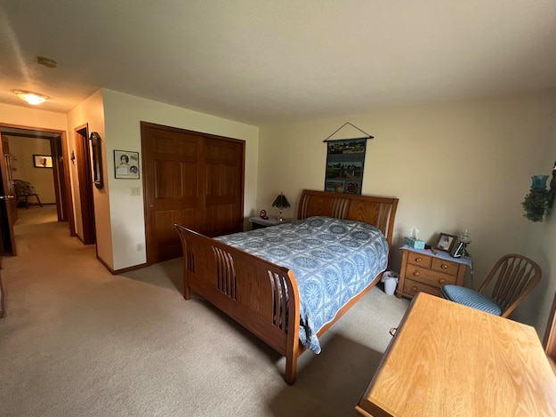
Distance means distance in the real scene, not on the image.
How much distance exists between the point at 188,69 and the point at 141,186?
182cm

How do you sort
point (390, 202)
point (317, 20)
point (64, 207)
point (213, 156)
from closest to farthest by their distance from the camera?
point (317, 20), point (390, 202), point (213, 156), point (64, 207)

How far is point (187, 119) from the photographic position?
361cm

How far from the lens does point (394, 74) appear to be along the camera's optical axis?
2.10 m

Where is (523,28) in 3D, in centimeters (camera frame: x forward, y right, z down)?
(139, 146, -108)

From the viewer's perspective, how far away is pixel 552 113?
7.30ft

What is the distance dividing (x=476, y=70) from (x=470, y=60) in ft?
0.79

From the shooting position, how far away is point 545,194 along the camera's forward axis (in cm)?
192

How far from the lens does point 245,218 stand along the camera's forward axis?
16.1 feet

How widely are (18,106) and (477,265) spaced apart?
6.88 metres

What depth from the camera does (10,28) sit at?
5.23 ft

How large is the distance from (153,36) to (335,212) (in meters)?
2.92

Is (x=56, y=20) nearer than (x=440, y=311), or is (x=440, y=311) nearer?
(x=440, y=311)

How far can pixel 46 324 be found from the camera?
2.14m

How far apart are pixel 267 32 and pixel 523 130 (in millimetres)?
2713

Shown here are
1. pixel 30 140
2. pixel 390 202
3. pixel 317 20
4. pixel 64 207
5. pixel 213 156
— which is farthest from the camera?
pixel 30 140

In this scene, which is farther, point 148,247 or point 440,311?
point 148,247

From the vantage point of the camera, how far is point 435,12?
1.30m

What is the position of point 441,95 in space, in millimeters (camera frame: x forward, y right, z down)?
(2555, 1798, -1240)

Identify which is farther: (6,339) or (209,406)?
(6,339)

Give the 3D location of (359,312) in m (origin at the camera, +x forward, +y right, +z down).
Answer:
(2.54, 0.90, 1.14)

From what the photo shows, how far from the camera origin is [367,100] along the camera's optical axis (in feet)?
9.23

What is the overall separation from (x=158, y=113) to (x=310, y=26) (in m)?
2.61
